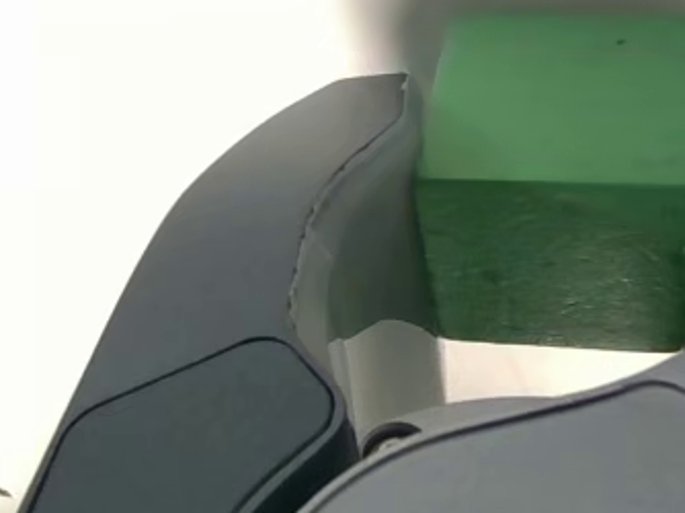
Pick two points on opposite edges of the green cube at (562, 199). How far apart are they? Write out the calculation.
Actual span ≈ 5.2 cm
Endpoints: (562, 15), (562, 345)
Apparent span = 345 − 15 = 330 px
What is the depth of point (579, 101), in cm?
11.4
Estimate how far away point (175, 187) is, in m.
0.192
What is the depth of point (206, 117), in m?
0.174
